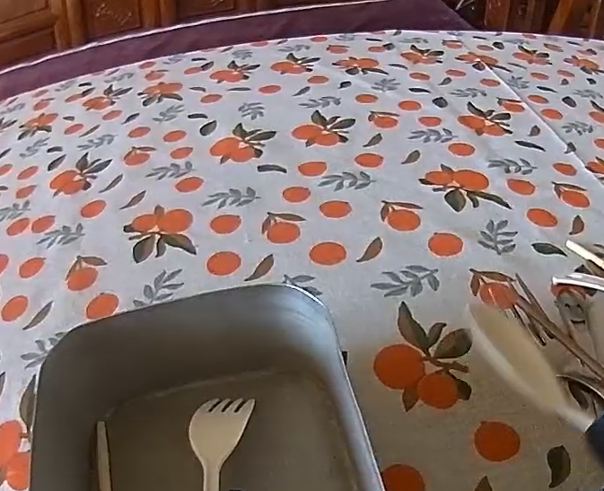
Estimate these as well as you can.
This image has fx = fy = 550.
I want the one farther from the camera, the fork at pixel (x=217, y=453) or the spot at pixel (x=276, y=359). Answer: spot at pixel (x=276, y=359)
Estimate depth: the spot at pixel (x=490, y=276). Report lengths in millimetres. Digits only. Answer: 303
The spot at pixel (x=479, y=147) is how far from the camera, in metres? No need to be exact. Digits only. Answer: 0.42
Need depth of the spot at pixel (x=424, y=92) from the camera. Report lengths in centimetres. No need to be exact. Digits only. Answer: 51
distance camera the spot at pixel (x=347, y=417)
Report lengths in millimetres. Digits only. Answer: 209
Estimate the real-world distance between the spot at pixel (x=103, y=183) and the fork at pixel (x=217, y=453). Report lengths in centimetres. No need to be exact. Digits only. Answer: 28
